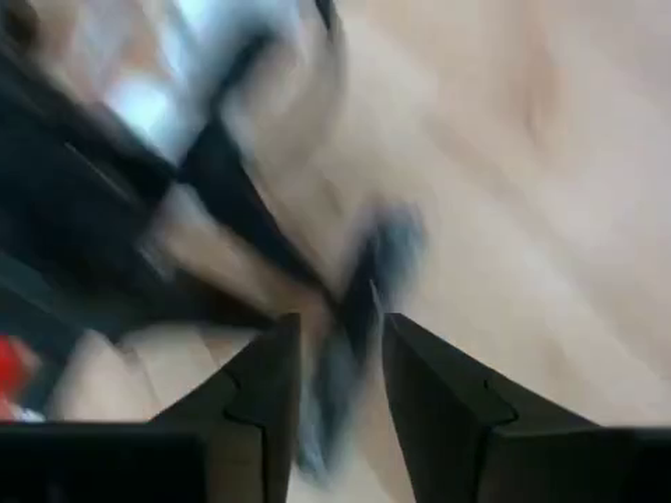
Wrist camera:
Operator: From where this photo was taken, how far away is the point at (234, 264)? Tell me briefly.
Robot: The point at (234, 264) lies at roughly 24.3cm from the camera.
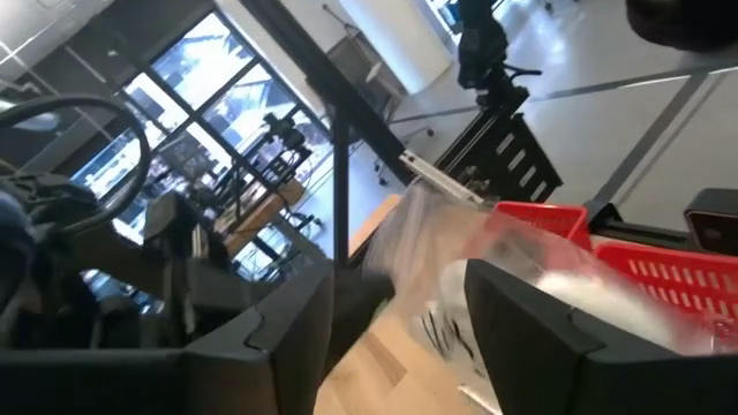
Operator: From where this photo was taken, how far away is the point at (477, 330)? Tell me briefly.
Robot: The point at (477, 330) lies at roughly 9.6cm from the camera.
